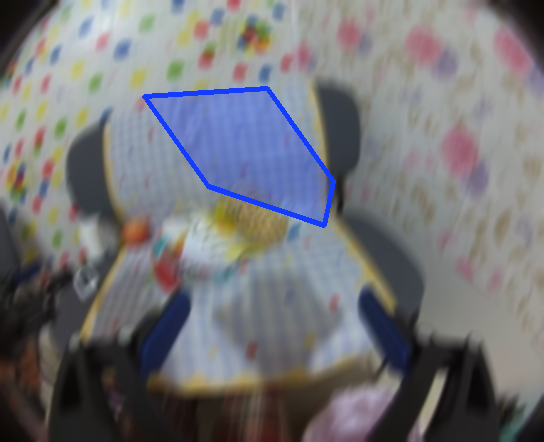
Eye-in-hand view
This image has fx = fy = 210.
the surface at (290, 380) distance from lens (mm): 261
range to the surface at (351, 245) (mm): 421
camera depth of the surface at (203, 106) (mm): 423
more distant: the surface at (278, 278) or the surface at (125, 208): surface at (125, 208)
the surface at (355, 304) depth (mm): 304
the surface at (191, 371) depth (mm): 248
